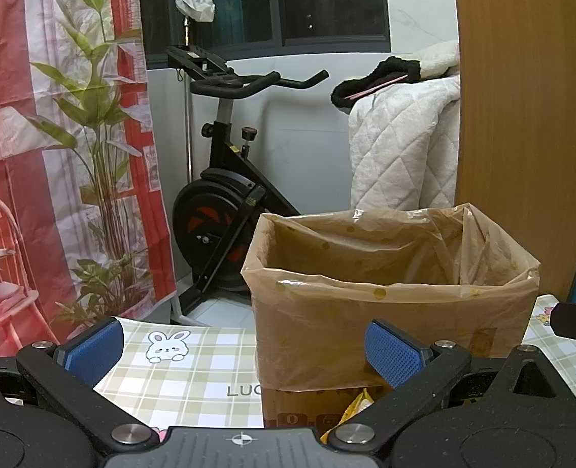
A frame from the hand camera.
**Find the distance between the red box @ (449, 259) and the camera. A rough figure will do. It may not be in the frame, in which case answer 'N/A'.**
N/A

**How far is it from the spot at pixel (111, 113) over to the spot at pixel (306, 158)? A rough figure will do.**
786 millimetres.

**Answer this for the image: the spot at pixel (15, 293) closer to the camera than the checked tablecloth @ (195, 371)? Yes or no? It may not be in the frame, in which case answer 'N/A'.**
No.

